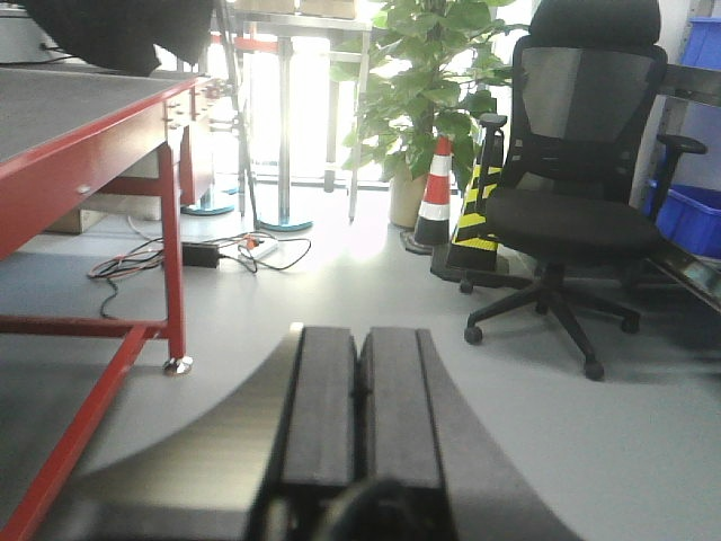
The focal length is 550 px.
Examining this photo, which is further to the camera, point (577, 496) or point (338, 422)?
point (577, 496)

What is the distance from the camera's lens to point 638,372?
171.8 cm

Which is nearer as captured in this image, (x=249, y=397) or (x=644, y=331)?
(x=249, y=397)

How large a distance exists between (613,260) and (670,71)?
747mm

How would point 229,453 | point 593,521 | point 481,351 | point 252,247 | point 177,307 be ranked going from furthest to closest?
point 252,247 → point 481,351 → point 177,307 → point 593,521 → point 229,453

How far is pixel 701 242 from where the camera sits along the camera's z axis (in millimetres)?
1703

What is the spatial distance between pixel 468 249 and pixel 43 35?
163.1cm

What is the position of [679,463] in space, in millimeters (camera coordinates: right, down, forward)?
(801, 538, 1359)

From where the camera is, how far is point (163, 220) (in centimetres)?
141.0

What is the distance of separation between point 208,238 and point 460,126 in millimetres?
1196

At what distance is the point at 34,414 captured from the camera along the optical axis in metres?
1.366

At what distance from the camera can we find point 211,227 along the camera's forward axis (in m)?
2.619

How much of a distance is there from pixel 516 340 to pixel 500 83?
1091mm

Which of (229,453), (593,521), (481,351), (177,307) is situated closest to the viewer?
(229,453)

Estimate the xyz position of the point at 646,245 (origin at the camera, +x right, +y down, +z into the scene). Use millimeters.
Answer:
(807, 6, 1532)

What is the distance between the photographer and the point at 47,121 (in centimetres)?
90.0

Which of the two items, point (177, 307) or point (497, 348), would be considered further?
point (497, 348)

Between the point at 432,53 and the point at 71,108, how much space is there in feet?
5.305

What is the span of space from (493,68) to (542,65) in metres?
0.609

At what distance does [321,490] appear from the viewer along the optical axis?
75 millimetres

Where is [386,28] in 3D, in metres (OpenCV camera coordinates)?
(0.157, -0.919, 2.396)

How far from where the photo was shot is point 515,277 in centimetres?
205.8

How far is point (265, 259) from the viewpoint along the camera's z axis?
7.616ft
